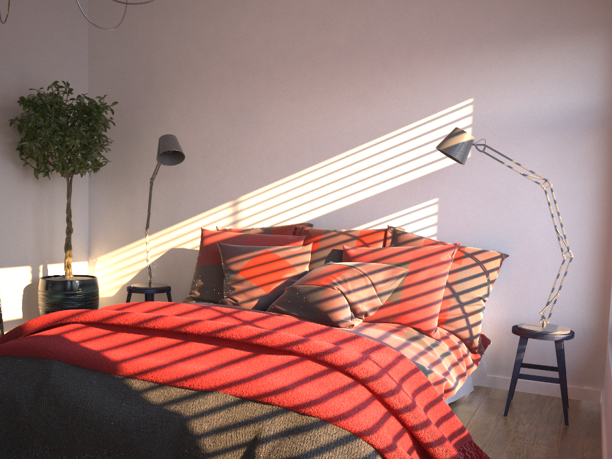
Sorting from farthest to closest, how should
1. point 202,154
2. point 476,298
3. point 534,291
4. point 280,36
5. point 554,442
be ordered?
1. point 202,154
2. point 280,36
3. point 534,291
4. point 476,298
5. point 554,442

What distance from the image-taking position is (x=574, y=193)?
3.68 meters

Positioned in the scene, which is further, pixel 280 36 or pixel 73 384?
pixel 280 36

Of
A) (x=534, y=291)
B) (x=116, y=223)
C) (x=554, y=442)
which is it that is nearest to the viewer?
(x=554, y=442)

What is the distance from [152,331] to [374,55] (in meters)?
2.54

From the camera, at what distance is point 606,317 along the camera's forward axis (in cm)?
360

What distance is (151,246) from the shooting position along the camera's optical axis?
5089 millimetres

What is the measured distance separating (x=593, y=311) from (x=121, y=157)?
12.6 ft

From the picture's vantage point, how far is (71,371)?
2435 millimetres

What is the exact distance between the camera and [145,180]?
5103 millimetres

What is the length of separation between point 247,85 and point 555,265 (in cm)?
256

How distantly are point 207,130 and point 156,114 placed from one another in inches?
20.7

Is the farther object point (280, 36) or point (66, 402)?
point (280, 36)

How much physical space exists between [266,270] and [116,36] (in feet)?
8.96

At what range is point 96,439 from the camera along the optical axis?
7.33 feet

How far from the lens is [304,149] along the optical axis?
14.7ft

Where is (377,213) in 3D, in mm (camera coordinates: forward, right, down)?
(4227, 499, -113)

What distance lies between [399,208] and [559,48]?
54.2 inches

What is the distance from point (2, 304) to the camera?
4624mm

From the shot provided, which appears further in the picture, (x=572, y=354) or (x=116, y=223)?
(x=116, y=223)

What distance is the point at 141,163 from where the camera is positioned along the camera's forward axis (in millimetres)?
5118

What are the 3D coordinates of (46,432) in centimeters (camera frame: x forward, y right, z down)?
(236, -102, 80)

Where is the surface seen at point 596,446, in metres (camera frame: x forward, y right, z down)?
(2.90, 1.43, 1.07)
